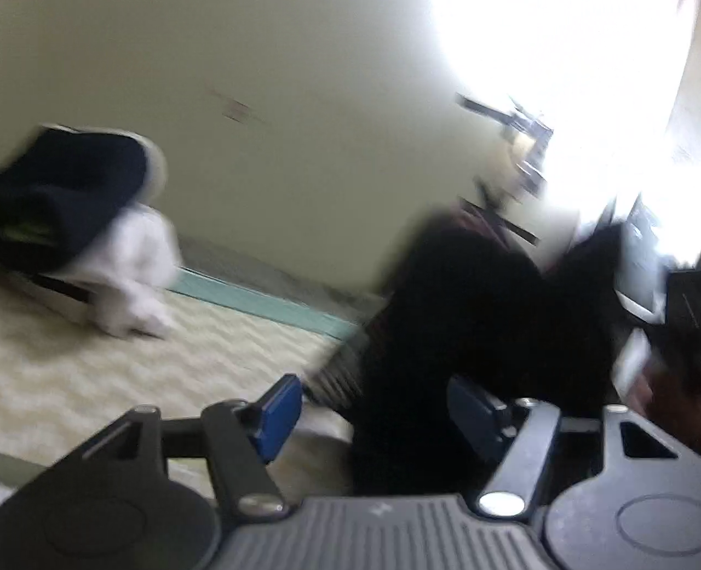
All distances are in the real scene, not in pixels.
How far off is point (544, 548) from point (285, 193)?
59.5 centimetres

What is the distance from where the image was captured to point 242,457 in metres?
0.075

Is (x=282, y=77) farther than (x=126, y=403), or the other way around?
(x=282, y=77)

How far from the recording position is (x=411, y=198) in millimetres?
682

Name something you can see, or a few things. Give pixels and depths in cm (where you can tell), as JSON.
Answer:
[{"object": "cream bedspread", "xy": [69, 366], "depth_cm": 23.0}, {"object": "pale wall", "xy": [260, 49], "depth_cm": 48.8}, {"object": "bright window", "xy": [562, 49]}]

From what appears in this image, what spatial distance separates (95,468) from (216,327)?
0.349m

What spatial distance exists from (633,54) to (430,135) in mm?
631

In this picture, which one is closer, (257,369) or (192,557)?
(192,557)

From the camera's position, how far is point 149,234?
333mm

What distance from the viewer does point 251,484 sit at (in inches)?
2.58

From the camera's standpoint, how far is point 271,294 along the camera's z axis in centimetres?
57.3

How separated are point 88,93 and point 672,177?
1150mm

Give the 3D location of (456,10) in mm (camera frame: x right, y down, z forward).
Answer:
(167, -456, 547)

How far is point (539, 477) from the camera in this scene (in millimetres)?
64

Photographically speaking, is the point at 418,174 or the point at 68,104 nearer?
the point at 68,104

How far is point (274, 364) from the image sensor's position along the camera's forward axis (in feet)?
1.264

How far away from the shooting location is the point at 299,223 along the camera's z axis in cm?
62.8

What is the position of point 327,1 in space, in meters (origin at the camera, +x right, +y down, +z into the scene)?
(-0.041, -0.404, 0.481)
